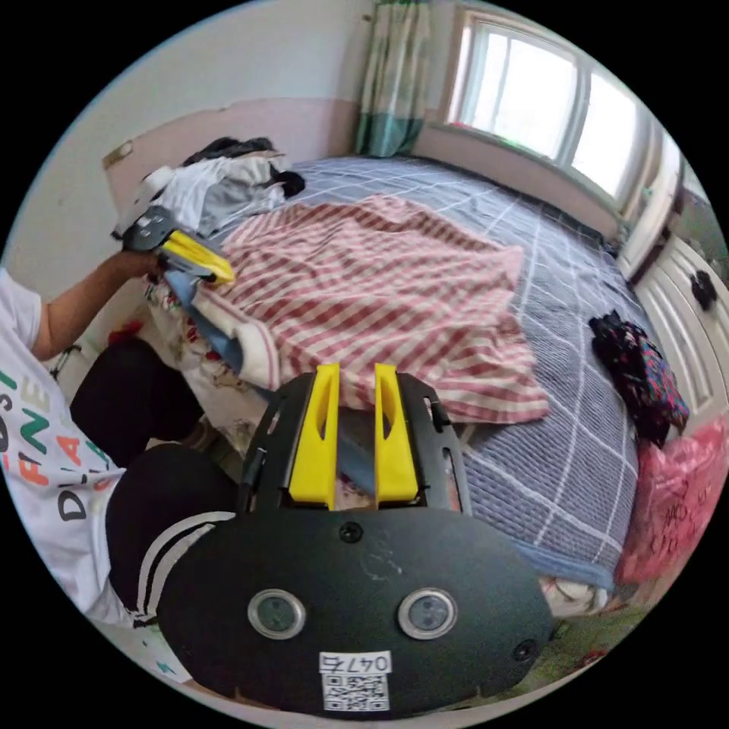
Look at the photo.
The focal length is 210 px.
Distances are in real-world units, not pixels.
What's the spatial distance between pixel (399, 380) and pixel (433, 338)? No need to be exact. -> 7 in
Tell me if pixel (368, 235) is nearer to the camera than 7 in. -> no
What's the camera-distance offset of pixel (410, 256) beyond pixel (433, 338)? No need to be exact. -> 5 in
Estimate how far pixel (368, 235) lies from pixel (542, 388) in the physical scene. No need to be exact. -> 17 in
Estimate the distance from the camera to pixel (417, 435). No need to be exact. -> 3 in
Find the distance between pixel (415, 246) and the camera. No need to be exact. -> 16 in
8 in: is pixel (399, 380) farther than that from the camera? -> no
